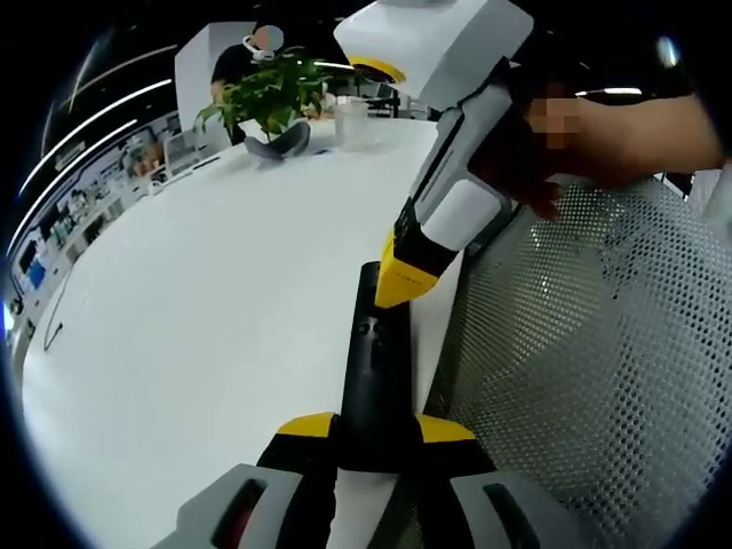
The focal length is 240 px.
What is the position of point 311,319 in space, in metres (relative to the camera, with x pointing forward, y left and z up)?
(0.174, 0.050, -0.018)

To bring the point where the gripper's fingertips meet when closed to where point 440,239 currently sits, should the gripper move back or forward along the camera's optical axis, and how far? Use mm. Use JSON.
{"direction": "back", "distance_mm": 29}

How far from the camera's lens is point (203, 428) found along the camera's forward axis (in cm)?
11.0

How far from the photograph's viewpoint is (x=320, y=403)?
0.431 ft

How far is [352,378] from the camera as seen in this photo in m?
0.133

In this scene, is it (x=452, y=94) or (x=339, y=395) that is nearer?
(x=452, y=94)

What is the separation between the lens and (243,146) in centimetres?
79.0

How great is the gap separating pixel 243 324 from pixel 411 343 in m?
0.130

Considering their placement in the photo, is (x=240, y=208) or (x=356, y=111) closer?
(x=240, y=208)

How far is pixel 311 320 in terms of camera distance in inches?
6.83

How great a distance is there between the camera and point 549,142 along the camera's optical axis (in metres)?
0.068

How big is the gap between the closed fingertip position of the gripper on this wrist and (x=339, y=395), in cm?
2.5

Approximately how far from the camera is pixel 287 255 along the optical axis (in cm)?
22.7

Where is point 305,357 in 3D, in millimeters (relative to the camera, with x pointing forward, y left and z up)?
(153, 48, -41)

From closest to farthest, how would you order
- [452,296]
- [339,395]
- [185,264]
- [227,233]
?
1. [339,395]
2. [452,296]
3. [185,264]
4. [227,233]

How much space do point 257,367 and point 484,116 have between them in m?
0.184

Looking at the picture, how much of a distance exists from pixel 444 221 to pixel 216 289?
0.696 ft

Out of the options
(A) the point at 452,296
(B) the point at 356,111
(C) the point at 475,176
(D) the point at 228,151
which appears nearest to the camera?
(C) the point at 475,176

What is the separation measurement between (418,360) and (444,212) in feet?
0.324

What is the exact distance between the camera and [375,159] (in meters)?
0.460

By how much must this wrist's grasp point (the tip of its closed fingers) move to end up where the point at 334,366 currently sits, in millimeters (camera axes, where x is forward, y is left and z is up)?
(24, 26, 5)

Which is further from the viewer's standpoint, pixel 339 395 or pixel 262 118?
pixel 262 118

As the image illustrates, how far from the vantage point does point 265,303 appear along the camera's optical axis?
18.5 cm

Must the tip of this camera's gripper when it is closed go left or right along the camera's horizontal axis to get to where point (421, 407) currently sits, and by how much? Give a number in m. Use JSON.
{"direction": "right", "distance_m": 0.028}

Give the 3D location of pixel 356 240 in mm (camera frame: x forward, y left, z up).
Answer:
(242, 23, 55)

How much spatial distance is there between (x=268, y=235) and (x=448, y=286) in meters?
0.207
